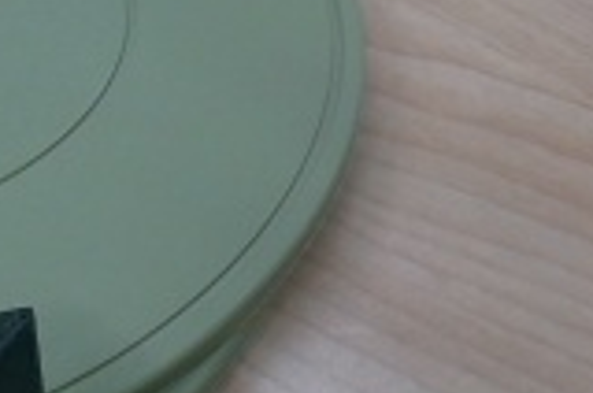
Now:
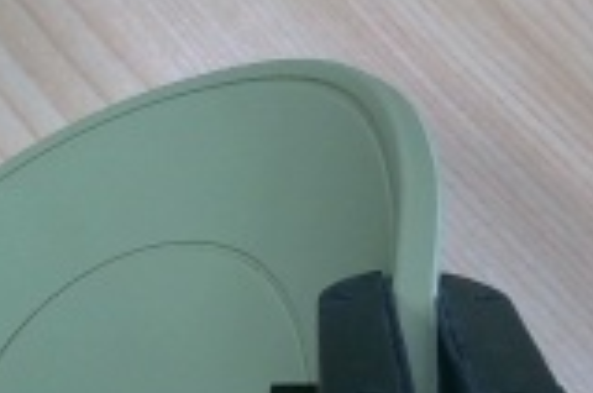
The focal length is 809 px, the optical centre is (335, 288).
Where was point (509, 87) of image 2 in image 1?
out of view
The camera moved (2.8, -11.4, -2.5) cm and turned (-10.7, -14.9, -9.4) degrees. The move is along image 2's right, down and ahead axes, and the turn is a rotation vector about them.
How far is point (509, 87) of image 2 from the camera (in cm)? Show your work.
Same point in image 1: out of view, so can't triangulate
Depth by eye ~ 19.9 cm
